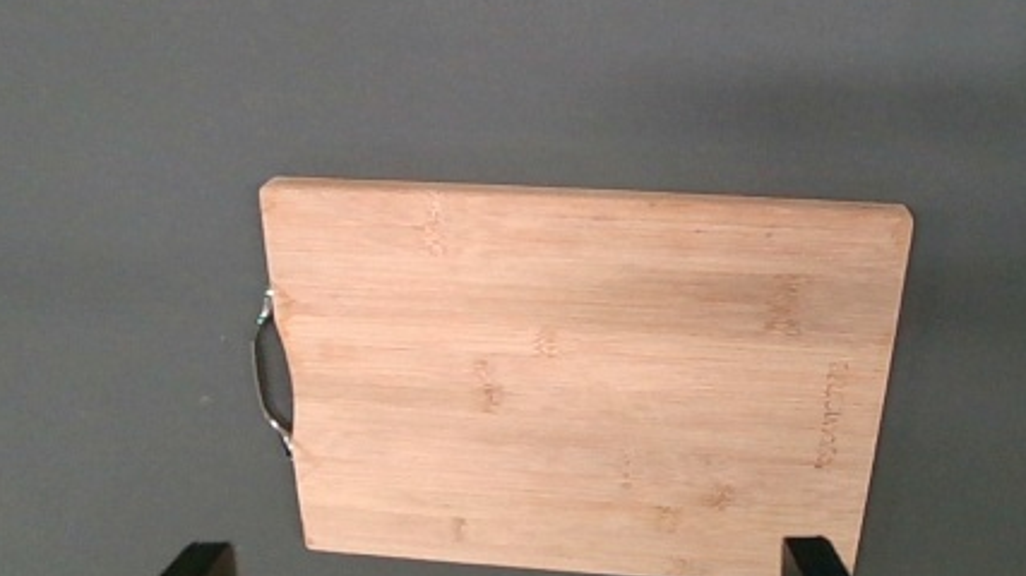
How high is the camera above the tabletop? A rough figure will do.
It's 449 mm up.
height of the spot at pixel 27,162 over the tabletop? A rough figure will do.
Its height is 0 mm.
